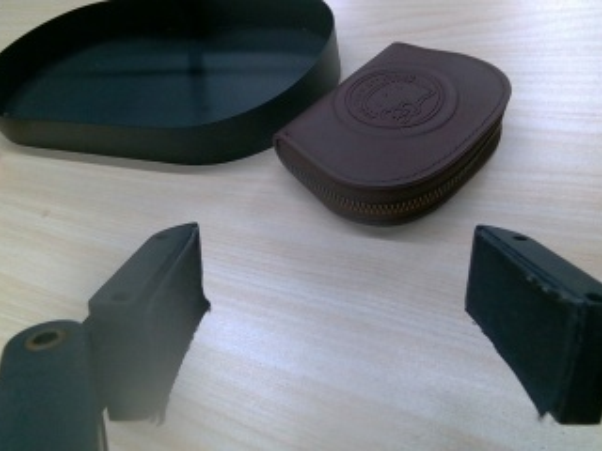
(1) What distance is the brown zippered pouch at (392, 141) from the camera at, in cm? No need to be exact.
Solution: 18 cm
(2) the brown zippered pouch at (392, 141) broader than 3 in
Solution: yes
